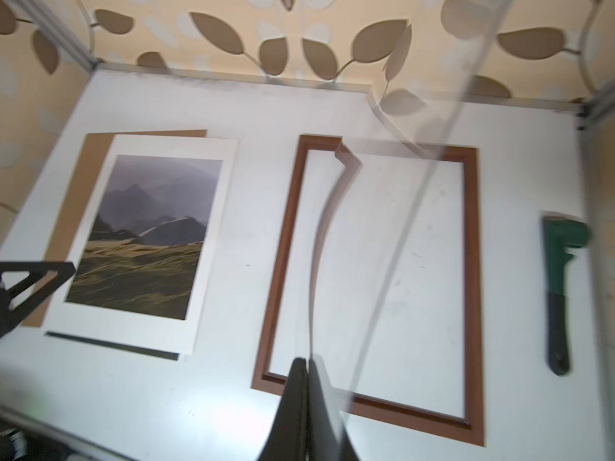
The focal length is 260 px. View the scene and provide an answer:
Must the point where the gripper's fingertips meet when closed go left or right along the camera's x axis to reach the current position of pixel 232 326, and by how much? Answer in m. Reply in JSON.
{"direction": "left", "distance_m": 0.128}

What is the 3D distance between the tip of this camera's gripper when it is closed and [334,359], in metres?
0.353

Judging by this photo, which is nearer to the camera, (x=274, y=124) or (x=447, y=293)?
(x=447, y=293)

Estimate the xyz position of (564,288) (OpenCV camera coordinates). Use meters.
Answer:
(0.388, 0.082, 0.391)

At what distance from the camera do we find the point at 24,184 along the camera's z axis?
24.88 inches

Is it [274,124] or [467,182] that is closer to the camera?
[467,182]

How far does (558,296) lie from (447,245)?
163 millimetres

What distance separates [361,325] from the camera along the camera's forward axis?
424 mm

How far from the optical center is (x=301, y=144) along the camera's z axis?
1.731 feet

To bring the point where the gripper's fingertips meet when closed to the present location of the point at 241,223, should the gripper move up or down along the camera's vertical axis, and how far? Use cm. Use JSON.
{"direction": "up", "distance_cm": 6.1}

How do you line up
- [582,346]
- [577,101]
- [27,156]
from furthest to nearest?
[27,156], [577,101], [582,346]

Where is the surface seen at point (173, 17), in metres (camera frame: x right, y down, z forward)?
(-0.284, -0.421, 0.534)

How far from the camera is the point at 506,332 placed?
0.397 meters

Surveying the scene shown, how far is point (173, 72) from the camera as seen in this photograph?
647 millimetres

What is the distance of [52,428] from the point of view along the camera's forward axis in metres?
0.440

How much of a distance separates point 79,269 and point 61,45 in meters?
0.561

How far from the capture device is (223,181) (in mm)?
530

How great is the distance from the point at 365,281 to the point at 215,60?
588mm

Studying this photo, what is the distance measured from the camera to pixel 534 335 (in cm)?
39.1

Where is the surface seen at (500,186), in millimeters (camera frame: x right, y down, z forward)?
(345, -75, 461)

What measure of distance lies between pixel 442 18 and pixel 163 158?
59.2 cm

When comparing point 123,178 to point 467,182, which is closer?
point 467,182

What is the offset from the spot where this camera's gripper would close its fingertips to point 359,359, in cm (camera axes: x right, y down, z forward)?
(8.3, 14.1, 31.5)

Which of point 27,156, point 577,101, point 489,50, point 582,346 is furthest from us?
point 27,156

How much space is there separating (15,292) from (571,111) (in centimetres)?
91.3

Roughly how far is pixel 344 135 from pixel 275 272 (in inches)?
11.49

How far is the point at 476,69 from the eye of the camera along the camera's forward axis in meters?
0.485
